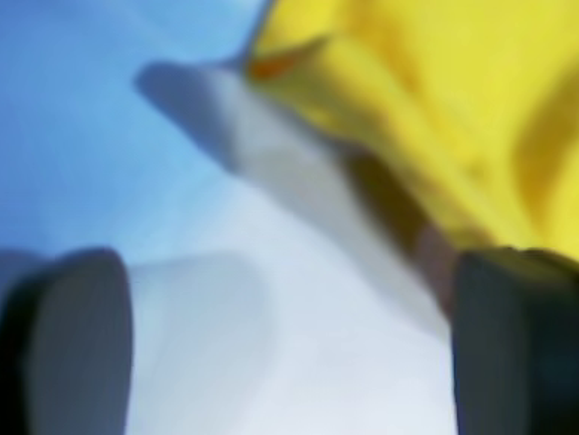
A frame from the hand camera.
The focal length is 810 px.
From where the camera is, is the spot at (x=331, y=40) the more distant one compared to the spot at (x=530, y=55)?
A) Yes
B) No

B

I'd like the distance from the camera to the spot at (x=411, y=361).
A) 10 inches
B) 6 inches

B

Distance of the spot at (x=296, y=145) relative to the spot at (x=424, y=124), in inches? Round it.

1 inch

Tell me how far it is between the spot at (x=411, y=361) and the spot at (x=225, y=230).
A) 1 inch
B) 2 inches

B

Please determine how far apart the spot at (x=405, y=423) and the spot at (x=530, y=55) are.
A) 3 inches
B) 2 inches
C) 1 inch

A

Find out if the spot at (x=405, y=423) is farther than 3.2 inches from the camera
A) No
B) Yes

B

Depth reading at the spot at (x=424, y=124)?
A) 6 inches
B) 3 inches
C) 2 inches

A

